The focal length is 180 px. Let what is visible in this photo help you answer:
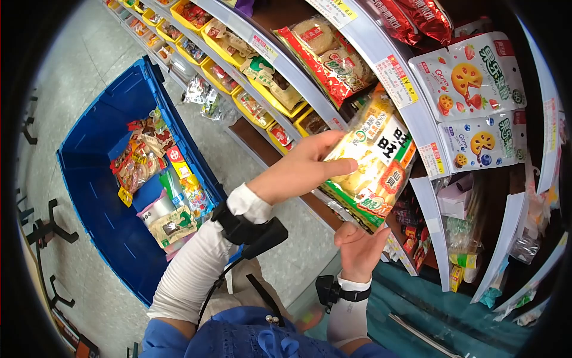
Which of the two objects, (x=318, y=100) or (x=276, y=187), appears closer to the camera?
(x=276, y=187)

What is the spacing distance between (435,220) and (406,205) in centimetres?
17.3

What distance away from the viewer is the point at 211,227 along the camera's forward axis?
0.624 feet

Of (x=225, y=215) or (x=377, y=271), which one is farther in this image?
(x=377, y=271)

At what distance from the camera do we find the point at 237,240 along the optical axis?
20.1cm

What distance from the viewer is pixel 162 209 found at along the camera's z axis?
1.645 feet

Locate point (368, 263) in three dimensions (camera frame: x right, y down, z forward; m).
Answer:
(0.113, 0.119, 0.242)

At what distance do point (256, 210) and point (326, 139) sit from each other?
12.0 cm

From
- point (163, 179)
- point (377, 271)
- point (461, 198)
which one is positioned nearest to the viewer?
point (461, 198)

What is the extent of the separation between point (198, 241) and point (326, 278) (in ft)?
0.737

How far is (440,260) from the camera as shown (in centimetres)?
41.8

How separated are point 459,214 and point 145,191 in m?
0.938

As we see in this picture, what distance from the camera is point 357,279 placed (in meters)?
0.265

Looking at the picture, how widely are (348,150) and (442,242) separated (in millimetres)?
417

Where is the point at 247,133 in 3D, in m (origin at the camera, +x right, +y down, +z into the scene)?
(-0.230, -0.253, 0.855)

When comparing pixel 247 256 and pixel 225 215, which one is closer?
pixel 225 215

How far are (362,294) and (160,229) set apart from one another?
2.012 ft

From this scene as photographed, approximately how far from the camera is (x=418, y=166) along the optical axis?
0.903ft

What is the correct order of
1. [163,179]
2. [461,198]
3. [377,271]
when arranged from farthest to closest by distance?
1. [377,271]
2. [163,179]
3. [461,198]

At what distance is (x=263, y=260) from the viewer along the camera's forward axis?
3.972 ft

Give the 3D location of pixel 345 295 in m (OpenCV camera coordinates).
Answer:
(0.094, 0.202, 0.282)

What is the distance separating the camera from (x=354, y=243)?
0.290 meters

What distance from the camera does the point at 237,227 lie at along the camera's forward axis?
19.3cm
